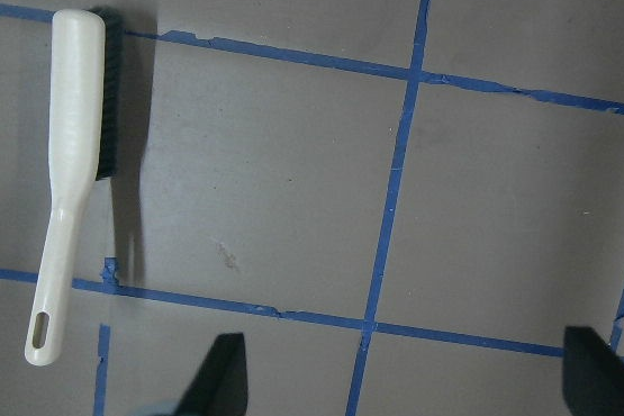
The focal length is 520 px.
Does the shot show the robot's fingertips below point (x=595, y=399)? No.
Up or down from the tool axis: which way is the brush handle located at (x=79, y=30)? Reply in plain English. For pointing at the brush handle located at (x=79, y=30), the required vertical shift in gripper coordinates is up.
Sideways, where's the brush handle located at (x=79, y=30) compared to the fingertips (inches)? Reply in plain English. The left/right displacement of the brush handle located at (x=79, y=30) relative to the tool tip is 8.9 in left.
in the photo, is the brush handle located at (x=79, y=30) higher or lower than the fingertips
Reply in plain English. The brush handle located at (x=79, y=30) is higher in the photo.
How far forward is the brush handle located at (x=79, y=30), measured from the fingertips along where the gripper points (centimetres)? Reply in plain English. The approach depth from the fingertips to the brush handle located at (x=79, y=30) is about 25.0 cm.
